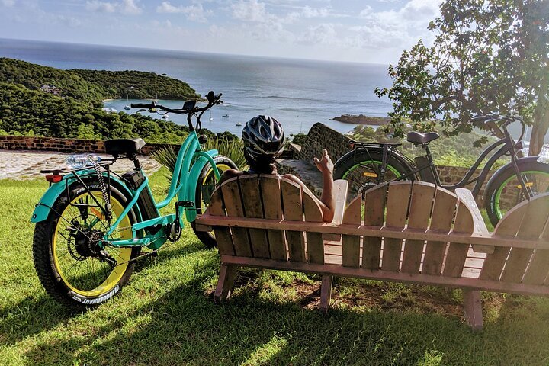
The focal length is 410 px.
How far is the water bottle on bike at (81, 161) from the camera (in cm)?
273.0
